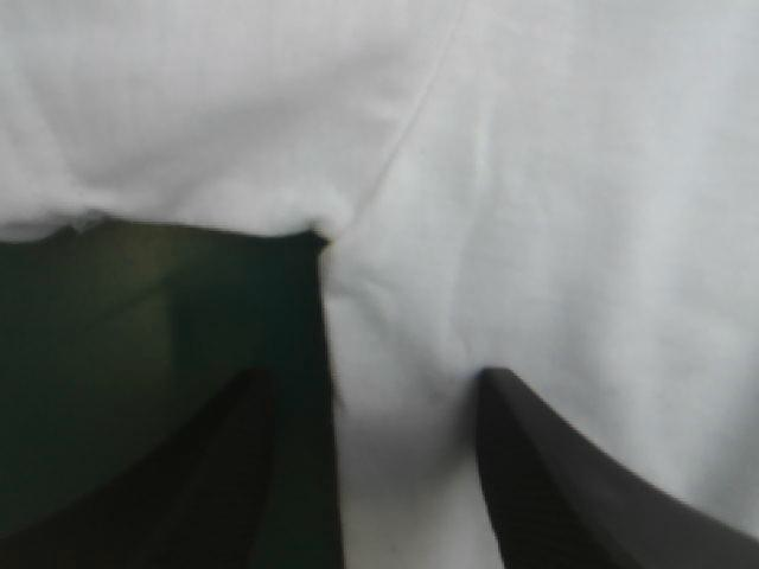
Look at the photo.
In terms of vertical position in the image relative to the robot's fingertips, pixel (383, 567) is further down.
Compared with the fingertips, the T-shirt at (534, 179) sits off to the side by 2.9 cm right.
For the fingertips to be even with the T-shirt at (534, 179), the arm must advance 0.9 cm.
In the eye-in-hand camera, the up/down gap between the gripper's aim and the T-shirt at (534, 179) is 4.6 cm up.
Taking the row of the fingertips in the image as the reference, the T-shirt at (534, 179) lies above it.
